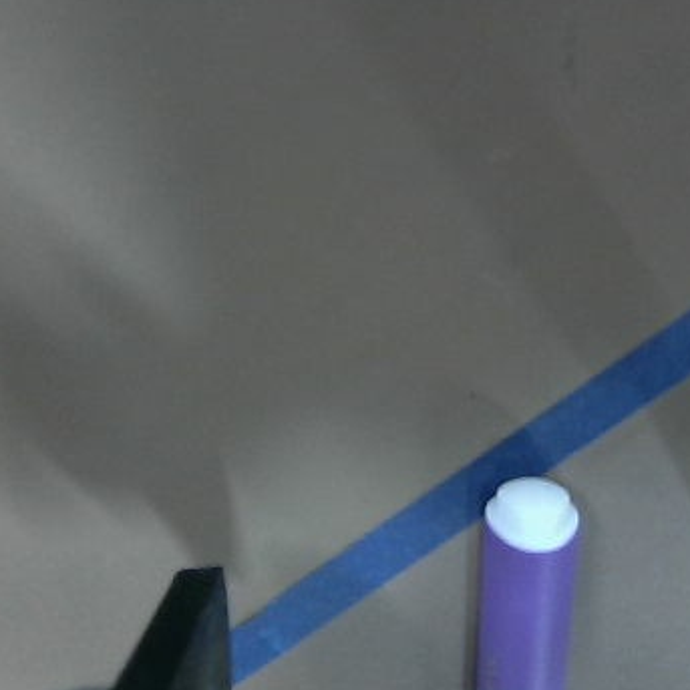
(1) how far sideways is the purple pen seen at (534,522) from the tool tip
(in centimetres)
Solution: right 0.4
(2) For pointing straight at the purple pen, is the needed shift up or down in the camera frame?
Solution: up
